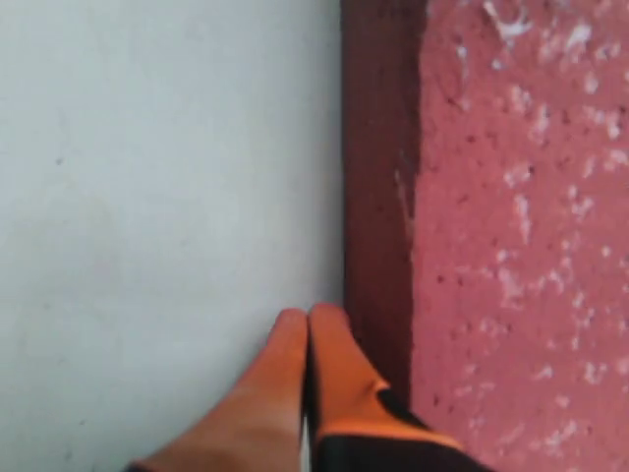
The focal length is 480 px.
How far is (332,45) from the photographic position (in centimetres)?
12.6

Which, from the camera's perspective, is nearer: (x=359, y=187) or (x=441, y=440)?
(x=441, y=440)

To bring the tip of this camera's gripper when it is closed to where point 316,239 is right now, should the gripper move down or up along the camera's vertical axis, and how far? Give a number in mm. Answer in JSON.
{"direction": "up", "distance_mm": 25}

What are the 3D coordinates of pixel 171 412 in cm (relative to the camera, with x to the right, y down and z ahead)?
(-4.1, 5.8, 14.3)

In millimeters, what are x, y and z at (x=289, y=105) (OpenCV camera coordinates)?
(-6, -29, 127)

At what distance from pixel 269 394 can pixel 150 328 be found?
6.8 centimetres

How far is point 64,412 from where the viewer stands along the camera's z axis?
134 millimetres

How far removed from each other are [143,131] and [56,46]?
1.01 inches

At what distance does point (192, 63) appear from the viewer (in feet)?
0.388

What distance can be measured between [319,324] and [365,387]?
0.025m

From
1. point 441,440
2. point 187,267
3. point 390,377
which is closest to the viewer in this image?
point 441,440

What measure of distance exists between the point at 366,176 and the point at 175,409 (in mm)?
89

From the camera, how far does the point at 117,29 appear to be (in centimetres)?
11.3

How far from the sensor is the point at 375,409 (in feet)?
0.243

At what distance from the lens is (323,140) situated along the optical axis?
0.132 metres

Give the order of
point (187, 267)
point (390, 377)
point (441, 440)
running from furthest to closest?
point (187, 267) > point (390, 377) > point (441, 440)

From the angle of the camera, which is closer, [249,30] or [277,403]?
[277,403]

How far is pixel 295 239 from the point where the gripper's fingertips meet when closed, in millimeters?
31

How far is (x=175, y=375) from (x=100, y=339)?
2.3cm

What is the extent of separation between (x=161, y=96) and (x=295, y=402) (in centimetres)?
7.9

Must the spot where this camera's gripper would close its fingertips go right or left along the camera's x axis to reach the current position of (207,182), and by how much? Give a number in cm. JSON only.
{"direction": "left", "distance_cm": 2.7}

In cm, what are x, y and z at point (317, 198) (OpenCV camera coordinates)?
(0.1, -0.5, 13.5)

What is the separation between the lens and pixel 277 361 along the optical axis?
8.9 centimetres

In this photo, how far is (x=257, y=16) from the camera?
12.0 cm

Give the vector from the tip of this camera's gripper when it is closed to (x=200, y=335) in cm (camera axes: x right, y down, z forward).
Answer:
(-3.1, 0.2, 1.8)

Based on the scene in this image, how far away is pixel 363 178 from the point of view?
119 millimetres

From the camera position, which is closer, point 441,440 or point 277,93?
point 441,440
